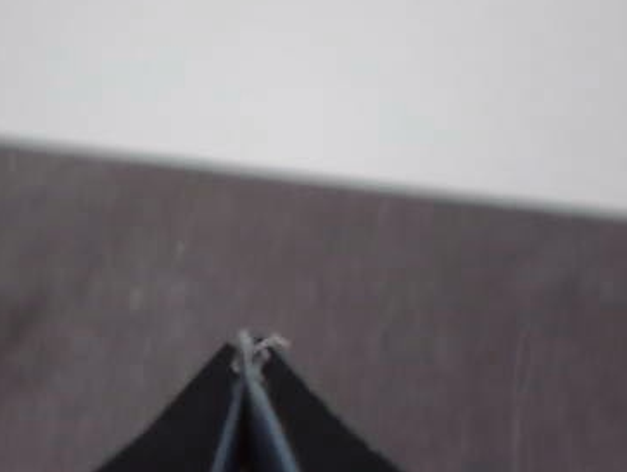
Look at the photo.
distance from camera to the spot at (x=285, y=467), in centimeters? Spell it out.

Nine centimetres.

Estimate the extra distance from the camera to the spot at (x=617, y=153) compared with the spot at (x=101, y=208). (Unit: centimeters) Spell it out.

Eleven centimetres.

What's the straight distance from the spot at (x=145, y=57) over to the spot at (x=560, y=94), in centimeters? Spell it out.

Forty-one centimetres.

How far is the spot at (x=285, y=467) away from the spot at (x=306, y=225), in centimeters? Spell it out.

Sixty-two centimetres.

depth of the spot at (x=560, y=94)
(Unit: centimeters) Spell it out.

Seventy-seven centimetres.

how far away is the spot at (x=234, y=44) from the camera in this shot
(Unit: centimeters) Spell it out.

Seventy-six centimetres.

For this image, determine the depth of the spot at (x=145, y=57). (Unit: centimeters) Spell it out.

Seventy-six centimetres.

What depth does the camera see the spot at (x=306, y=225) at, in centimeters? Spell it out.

Seventy-one centimetres.

